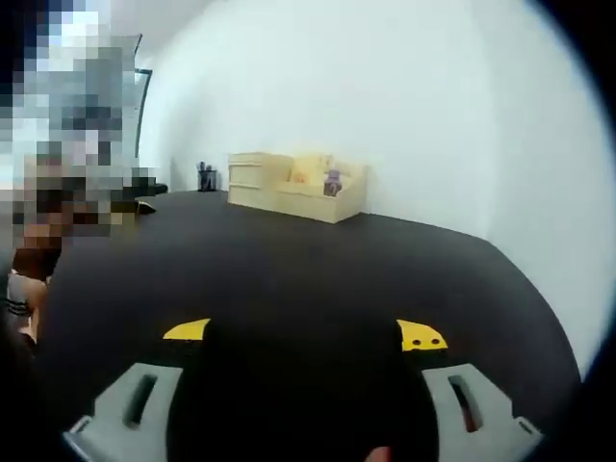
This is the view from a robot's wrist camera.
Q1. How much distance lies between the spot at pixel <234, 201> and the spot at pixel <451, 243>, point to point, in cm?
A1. Approximately 57.1 cm.

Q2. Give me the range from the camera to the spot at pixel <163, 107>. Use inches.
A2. Approximately 47.0 in.

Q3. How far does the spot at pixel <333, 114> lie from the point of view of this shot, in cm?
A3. Approximately 56.6 cm.

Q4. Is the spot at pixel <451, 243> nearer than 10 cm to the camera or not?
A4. No.

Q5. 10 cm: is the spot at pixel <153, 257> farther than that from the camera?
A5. Yes.

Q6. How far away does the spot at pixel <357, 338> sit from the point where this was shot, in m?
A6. Approximately 0.112 m.

